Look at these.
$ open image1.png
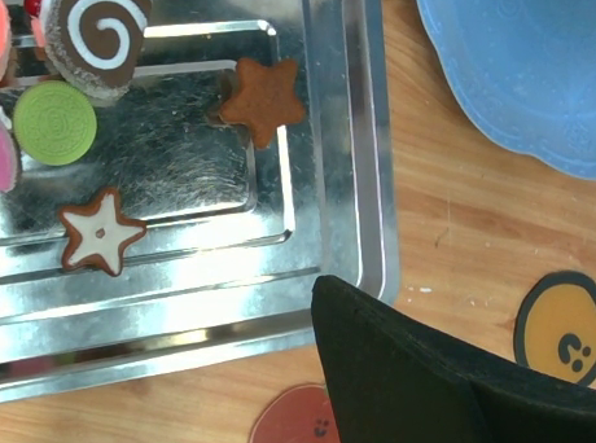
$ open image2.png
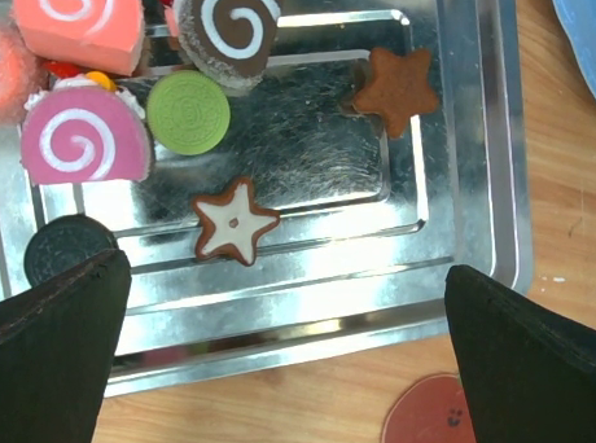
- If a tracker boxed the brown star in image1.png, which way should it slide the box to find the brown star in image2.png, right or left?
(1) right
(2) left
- (1)
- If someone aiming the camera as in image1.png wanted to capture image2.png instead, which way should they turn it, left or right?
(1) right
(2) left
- (2)
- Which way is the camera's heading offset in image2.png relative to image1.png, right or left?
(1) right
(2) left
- (2)
